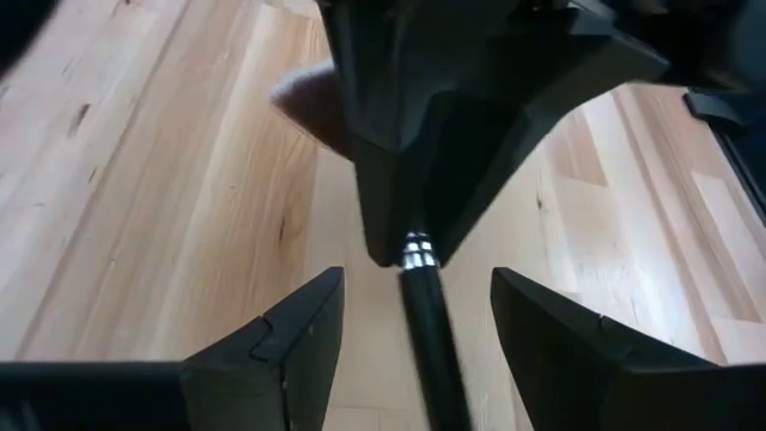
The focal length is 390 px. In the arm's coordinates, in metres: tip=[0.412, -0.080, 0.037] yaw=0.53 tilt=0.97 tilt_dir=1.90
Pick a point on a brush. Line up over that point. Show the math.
Brush: at (421, 314)
Going straight down, the gripper lands at: (421, 287)
Error right in the picture ≈ -0.004 m
Error up in the picture ≈ -0.011 m
Picture right, in the arm's axes = (cos(yaw), sin(yaw)) = (cos(0.53), sin(0.53)) = (0.863, 0.506)
Picture up, in the arm's axes = (-sin(yaw), cos(yaw)) = (-0.506, 0.863)
Move = error right · picture right + error up · picture up = -0.004 · (0.863, 0.506) + (-0.011) · (-0.506, 0.863) = (0.002, -0.012) m
Goal = tip + move = (0.412, -0.080) + (0.002, -0.012) = (0.414, -0.092) m
Length of the move = √(0.002² + (-0.012)²) = 0.012 m
Lined up already (within 0.02 m)? 0.012 < 0.02, so yes
